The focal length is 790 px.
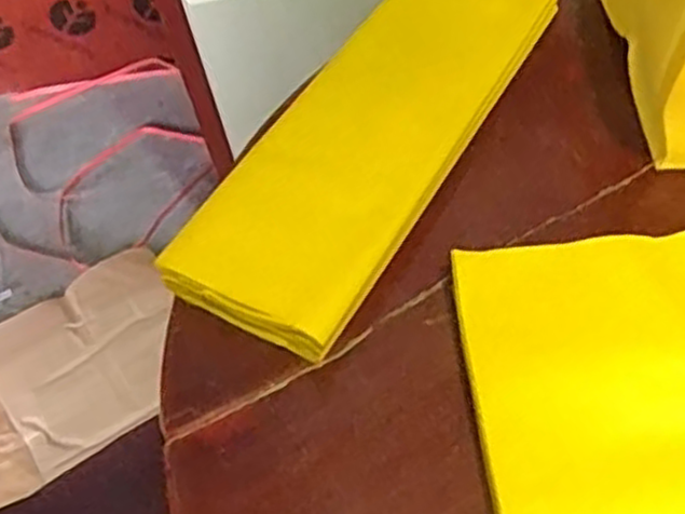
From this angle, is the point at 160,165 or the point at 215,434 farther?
the point at 160,165

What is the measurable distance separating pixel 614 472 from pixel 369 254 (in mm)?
183

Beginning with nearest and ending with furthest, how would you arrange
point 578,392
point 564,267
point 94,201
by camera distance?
point 578,392 → point 564,267 → point 94,201

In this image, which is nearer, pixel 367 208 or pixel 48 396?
pixel 367 208

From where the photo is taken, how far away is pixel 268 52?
2.576 ft

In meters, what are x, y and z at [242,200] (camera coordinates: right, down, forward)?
(-0.064, -0.037, 0.513)

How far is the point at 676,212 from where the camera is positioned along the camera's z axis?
522 millimetres

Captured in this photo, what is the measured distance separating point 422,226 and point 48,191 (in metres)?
0.915

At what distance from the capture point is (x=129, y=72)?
1404 millimetres

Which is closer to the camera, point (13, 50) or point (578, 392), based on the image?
point (578, 392)

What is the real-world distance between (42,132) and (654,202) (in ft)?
3.622

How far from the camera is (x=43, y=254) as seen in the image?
122.5 cm

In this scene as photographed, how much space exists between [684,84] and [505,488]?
0.257 metres

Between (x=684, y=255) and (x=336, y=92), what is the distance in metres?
0.251

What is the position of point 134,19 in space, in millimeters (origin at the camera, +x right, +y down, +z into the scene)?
(-354, -403, 1355)

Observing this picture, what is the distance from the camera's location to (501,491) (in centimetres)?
39.3

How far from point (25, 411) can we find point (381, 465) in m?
0.733

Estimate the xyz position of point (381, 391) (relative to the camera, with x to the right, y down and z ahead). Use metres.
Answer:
(0.022, 0.076, 0.452)

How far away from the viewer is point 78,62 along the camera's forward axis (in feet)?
4.580

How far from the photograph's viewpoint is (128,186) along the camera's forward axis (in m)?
1.290

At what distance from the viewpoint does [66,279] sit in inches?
45.92

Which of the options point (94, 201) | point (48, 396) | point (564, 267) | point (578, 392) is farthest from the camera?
point (94, 201)

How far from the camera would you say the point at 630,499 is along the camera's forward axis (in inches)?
15.14
